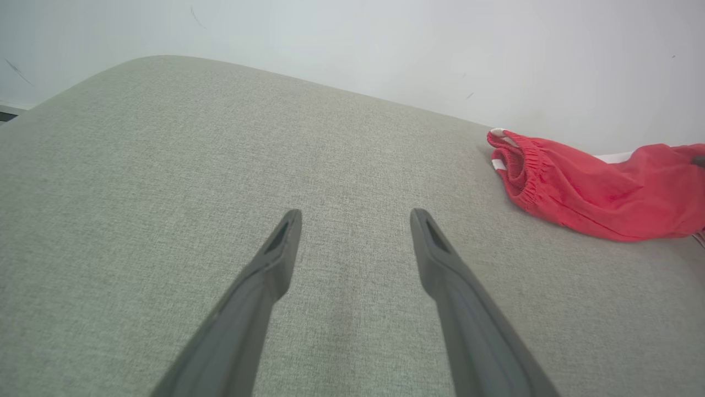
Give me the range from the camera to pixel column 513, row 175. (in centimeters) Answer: Maybe 28.4 centimeters.
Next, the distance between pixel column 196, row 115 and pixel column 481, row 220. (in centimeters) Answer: Somewhere around 31.1 centimeters.
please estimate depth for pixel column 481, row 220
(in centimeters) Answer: Roughly 25.3 centimeters.
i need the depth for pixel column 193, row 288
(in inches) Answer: It's about 6.5 inches away.
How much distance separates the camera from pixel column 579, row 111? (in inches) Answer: Its depth is about 23.7 inches.
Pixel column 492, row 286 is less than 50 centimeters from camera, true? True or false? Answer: True
